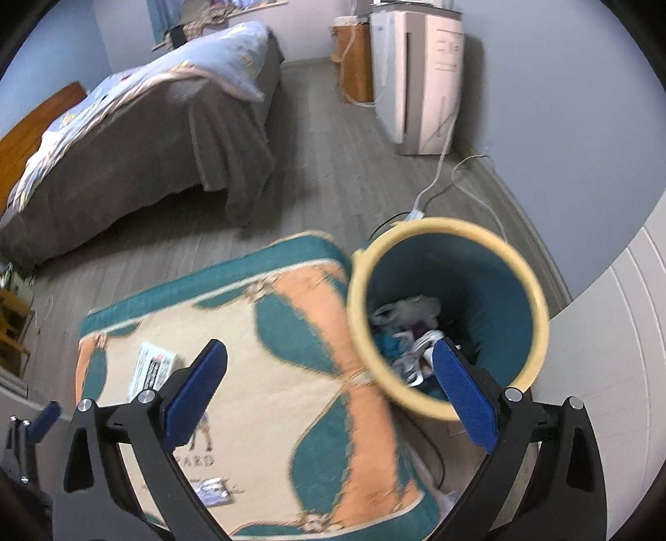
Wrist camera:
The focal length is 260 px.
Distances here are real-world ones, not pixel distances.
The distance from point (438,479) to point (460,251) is 0.431 metres.
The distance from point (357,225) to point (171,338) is 0.548 metres.
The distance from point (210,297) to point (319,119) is 1.168 metres.
